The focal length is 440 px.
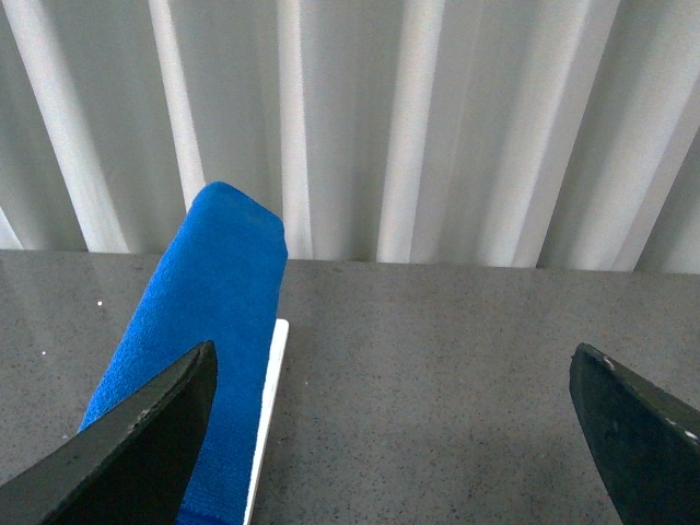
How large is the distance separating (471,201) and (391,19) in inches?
10.83

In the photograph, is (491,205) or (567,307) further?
(491,205)

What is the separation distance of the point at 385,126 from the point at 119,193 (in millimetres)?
383

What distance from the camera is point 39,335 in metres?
0.499

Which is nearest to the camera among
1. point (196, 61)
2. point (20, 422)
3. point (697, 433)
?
point (697, 433)

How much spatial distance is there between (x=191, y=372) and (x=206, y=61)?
1.703ft

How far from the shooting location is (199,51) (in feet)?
1.641

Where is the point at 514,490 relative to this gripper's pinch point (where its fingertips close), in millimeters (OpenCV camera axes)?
(129, 163, 260)

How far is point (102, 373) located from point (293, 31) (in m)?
0.424

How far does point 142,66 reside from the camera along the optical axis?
542 millimetres

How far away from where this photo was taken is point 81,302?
21.87 inches

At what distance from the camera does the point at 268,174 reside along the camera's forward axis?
0.636 meters

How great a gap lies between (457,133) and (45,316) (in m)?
0.570

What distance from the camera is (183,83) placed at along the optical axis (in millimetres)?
506

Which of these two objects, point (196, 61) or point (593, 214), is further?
point (593, 214)

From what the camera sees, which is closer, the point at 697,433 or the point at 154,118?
the point at 697,433

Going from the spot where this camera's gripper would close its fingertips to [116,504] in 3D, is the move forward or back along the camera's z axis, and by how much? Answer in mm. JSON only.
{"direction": "back", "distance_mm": 36}

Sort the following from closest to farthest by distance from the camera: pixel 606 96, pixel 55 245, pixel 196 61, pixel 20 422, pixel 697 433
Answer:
pixel 697 433, pixel 20 422, pixel 196 61, pixel 606 96, pixel 55 245

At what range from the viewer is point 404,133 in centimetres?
56.4

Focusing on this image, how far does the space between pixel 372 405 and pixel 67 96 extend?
0.511 metres

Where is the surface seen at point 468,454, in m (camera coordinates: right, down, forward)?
(0.107, 0.165, 0.389)

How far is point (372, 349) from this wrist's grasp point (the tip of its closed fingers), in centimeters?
40.7

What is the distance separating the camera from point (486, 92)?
0.561 meters

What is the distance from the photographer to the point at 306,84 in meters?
0.513

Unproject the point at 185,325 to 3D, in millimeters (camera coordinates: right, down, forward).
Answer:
(-109, 37, 290)

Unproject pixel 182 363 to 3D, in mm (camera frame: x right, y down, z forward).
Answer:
(-34, 19, 89)

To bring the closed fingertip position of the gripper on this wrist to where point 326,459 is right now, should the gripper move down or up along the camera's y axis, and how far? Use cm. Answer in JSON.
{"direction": "down", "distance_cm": 14.4}
